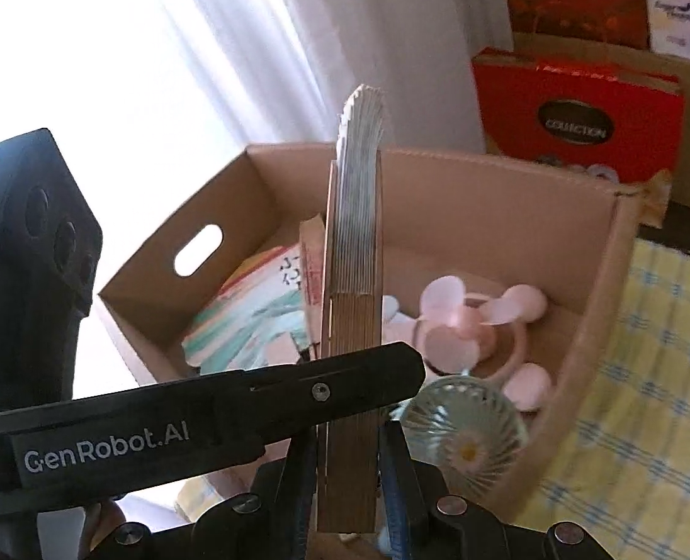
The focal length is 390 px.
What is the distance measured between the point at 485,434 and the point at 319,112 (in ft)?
0.970

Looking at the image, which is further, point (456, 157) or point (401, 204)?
point (401, 204)

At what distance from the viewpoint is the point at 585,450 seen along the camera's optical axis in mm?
184

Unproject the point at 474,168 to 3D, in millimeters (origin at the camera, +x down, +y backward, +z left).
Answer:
(-73, -231, -81)

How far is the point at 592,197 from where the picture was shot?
0.586 ft

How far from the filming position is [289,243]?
437 millimetres

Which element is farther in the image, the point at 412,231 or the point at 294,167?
the point at 294,167

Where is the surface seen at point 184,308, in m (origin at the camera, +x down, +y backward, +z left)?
(0.029, -0.408, 0.180)

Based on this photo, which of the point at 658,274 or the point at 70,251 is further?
the point at 658,274

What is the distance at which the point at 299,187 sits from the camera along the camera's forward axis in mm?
394

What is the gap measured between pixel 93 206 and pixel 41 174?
0.991 feet

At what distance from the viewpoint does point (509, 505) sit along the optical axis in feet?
0.322

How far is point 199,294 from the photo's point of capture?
41.7 cm

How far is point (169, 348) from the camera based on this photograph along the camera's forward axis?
39.5 centimetres

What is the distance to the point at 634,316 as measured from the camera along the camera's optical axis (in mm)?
226

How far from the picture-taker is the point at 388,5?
0.991ft

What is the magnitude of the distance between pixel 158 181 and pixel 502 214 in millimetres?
338

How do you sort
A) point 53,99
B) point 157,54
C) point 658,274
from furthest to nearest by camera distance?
point 157,54 > point 53,99 > point 658,274

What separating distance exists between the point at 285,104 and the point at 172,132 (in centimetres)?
12.7

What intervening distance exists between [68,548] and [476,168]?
0.272 m

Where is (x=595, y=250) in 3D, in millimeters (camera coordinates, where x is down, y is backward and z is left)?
(-23, -200, -152)

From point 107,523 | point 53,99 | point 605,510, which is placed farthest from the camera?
point 53,99

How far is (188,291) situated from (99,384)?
157 mm
